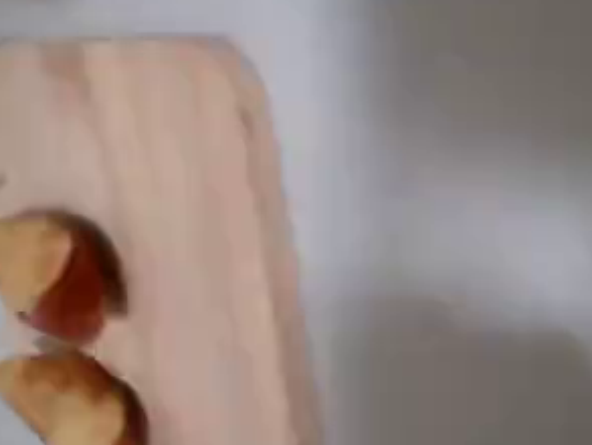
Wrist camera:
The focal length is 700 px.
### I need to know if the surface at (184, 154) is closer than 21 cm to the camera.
yes

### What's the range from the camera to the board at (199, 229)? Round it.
12 cm

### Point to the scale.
I'd need a view that shows the scale, and this one doesn't.

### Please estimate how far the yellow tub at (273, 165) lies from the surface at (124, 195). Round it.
I can't see the yellow tub here.

